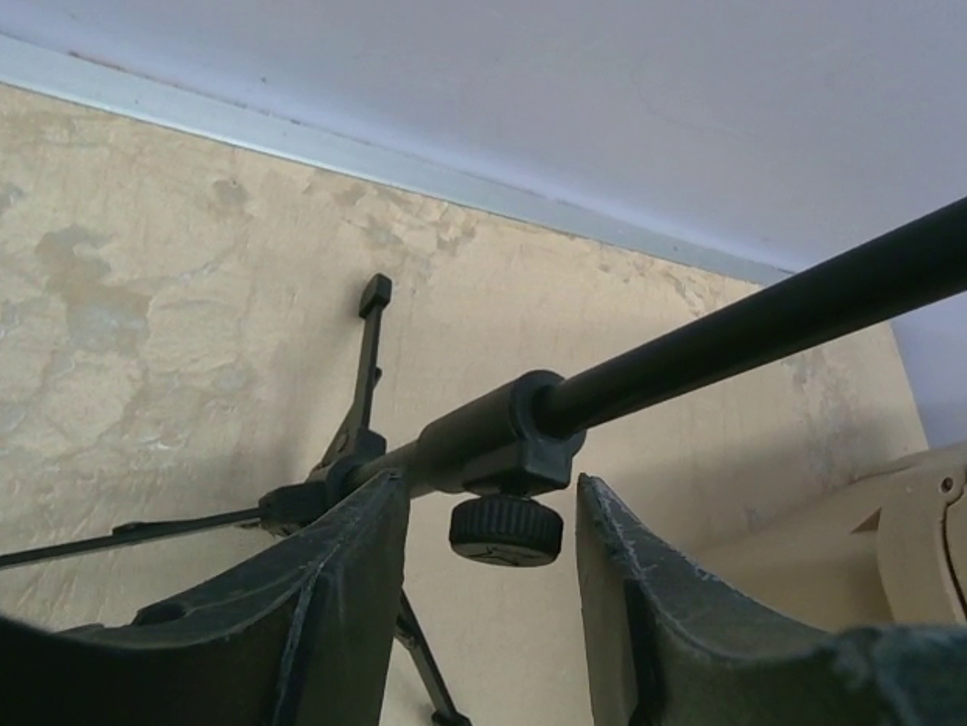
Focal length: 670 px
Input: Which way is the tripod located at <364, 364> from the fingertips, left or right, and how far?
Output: 5.7 cm left
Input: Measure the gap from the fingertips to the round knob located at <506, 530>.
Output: 2.6 cm
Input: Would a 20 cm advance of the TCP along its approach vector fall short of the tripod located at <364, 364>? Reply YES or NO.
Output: NO
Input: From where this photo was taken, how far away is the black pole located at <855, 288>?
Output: 8.2 cm
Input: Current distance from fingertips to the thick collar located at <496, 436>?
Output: 2.2 cm
